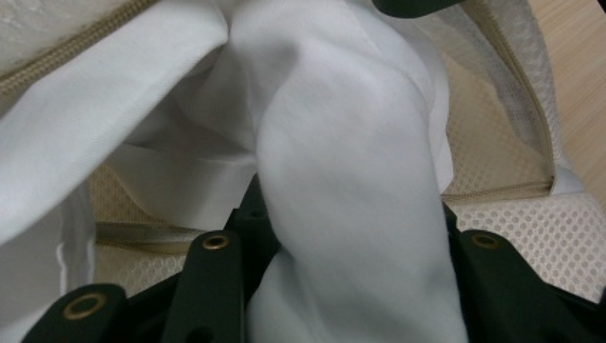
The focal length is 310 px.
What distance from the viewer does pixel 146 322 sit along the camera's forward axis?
6.1cm

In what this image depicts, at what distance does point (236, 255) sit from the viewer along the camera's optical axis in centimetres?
6.6

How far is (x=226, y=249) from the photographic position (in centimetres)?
6.7

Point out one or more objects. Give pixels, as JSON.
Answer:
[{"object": "white garment", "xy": [343, 143]}]

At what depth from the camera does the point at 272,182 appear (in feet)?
0.21

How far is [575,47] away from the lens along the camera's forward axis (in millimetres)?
251

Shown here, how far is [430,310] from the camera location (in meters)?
0.06

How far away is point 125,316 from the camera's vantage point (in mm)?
56

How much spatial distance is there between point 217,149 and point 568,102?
10.75 inches

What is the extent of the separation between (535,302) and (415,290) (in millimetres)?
19

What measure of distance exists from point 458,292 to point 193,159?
0.319 ft

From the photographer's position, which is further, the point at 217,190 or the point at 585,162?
the point at 585,162

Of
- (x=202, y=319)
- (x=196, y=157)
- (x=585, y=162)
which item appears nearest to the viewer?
(x=202, y=319)

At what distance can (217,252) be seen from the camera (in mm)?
66

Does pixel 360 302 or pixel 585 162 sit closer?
pixel 360 302

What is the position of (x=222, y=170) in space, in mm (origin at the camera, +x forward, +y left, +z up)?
(120, 31, 0)

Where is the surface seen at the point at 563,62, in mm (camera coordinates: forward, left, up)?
(246, -208, 87)
